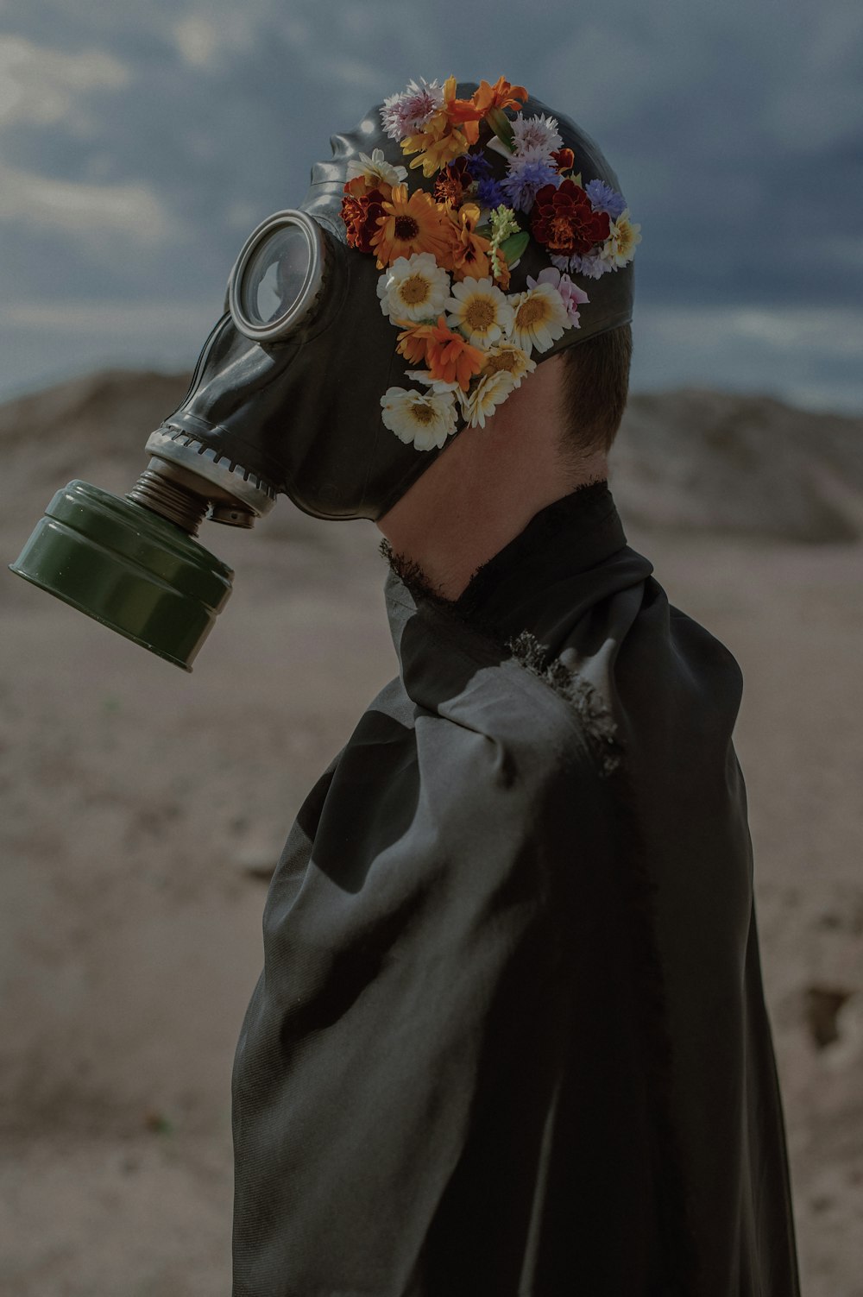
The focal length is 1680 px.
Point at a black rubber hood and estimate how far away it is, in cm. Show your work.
Position in the image: (350, 355)
Endpoints: (234, 469), (584, 134)
Apparent size = √((584 − 234)² + (469 − 134)²) = 484 px
Actual size ≈ 25.2 cm
Distance from the camera = focal length × actual size / apparent size = 1680 × 25.2 / 484 = 87.5 cm
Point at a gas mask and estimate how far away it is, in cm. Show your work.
Position in the image: (353, 348)
Endpoints: (78, 607), (576, 130)
Apparent size = √((576 − 78)² + (607 − 130)²) = 690 px
Actual size ≈ 35.9 cm
Distance from the camera = focal length × actual size / apparent size = 1680 × 35.9 / 690 = 87.4 cm
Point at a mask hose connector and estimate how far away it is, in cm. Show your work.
Position in the image: (169, 498)
Endpoints: (138, 479), (203, 519)
Apparent size = √((203 − 138)² + (519 − 479)²) = 76 px
Actual size ≈ 4.1 cm
Distance from the camera = focal length × actual size / apparent size = 1680 × 4.1 / 76 = 90.6 cm
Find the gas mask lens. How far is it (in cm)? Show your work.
Position in the image: (278, 276)
Endpoints: (253, 339), (303, 211)
Apparent size = √((303 − 253)² + (339 − 211)²) = 137 px
Actual size ≈ 7.1 cm
Distance from the camera = focal length × actual size / apparent size = 1680 × 7.1 / 137 = 87.1 cm
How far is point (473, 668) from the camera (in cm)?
84.6
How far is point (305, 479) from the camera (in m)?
0.885
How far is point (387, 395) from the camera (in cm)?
85.5
